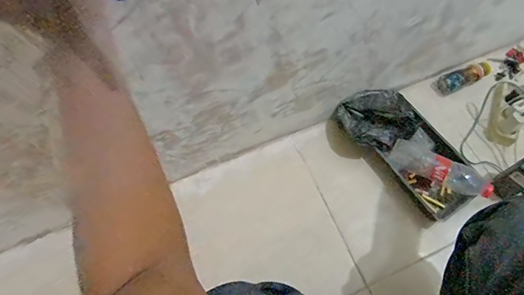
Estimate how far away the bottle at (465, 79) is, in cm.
89.6
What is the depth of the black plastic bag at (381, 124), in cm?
78.0
